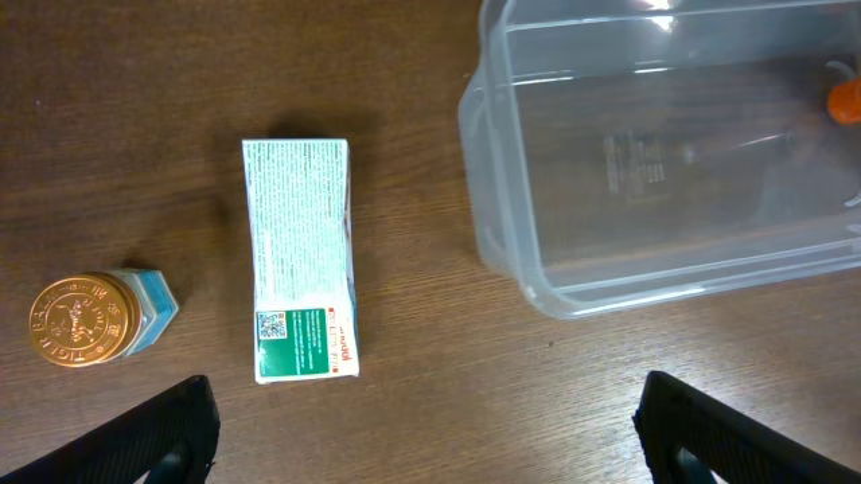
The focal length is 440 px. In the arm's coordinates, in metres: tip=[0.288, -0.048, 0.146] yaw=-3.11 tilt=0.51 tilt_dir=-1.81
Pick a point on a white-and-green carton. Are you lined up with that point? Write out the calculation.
White-and-green carton: at (297, 168)
Going straight down, the gripper lands at: (390, 310)
Gap right in the image ≈ -0.047 m
Gap up in the image ≈ 0.074 m
Image right, in the arm's axes = (cos(yaw), sin(yaw)) = (cos(-3.11), sin(-3.11)) = (-1.000, -0.032)
Image up, in the arm's axes = (-sin(yaw), cos(yaw)) = (0.032, -1.000)
Move = gap right × image right + gap up × image up = -0.047 × (-1.000, -0.032) + 0.074 × (0.032, -1.000) = (0.049, -0.072) m
Goal = tip + move = (0.288, -0.048) + (0.049, -0.072) = (0.337, -0.120) m
Distance to move = √(0.049² + (-0.072)²) = 0.087 m
Lined up (within 0.02 m)? 0.087 ≥ 0.02, so no
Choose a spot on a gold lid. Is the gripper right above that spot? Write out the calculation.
Gold lid: at (82, 313)
Going straight down, the gripper lands at: (390, 310)
Gap right in the image ≈ -0.130 m
Gap up in the image ≈ 0.006 m
Image right, in the arm's axes = (cos(yaw), sin(yaw)) = (cos(-3.11), sin(-3.11)) = (-1.000, -0.032)
Image up, in the arm's axes = (-sin(yaw), cos(yaw)) = (0.032, -1.000)
Move = gap right × image right + gap up × image up = -0.130 × (-1.000, -0.032) + 0.006 × (0.032, -1.000) = (0.130, -0.002) m
Goal = tip + move = (0.288, -0.048) + (0.130, -0.002) = (0.418, -0.050) m
Distance to move = √(0.130² + (-0.002)²) = 0.130 m
Lined up (within 0.02 m)? 0.130 ≥ 0.02, so no
